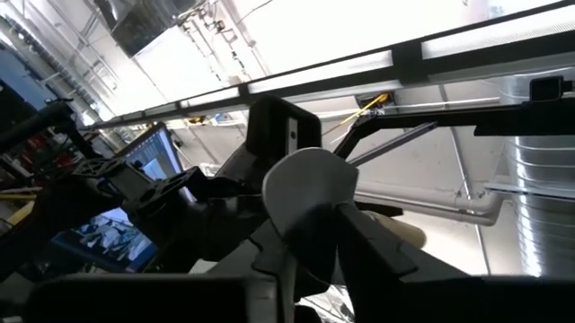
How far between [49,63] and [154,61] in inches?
89.99

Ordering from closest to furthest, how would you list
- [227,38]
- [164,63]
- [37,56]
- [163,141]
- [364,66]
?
[163,141] < [364,66] < [227,38] < [164,63] < [37,56]

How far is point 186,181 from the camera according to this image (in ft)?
0.94

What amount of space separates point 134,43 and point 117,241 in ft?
10.04

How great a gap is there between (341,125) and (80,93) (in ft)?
14.99

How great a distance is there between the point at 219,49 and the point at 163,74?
1.14 meters

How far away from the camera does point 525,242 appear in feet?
5.12

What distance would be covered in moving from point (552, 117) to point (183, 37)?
10.139 ft

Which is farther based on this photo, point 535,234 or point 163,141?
point 535,234

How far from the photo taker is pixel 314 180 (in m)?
0.10

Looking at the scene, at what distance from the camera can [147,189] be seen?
306 mm

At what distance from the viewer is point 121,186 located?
0.38 metres

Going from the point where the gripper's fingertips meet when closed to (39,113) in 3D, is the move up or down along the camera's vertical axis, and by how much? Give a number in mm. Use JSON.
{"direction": "up", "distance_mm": 172}

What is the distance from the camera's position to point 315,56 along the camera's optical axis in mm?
2273

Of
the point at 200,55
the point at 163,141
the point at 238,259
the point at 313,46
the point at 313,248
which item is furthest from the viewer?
the point at 200,55

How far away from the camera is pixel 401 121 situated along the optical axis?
77.7cm

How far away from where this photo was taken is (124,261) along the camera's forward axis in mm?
1081

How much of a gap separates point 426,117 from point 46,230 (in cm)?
78.8

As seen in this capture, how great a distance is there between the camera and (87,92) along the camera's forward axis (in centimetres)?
467.8

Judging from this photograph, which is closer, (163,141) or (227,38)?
(163,141)

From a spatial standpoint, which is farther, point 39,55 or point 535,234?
point 39,55

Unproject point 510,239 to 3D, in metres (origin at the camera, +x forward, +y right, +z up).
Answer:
(2.036, 1.561, -0.531)

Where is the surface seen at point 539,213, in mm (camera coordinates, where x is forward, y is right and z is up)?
(1395, 1210, -242)

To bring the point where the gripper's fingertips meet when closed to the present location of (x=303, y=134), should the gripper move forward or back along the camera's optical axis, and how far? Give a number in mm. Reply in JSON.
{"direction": "forward", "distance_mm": 112}

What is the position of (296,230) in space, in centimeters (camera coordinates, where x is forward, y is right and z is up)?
(9.2, 0.2, -2.1)

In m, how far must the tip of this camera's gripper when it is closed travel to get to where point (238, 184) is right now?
0.17

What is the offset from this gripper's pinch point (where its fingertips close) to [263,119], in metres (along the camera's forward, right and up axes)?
(0.085, -0.028, 0.049)
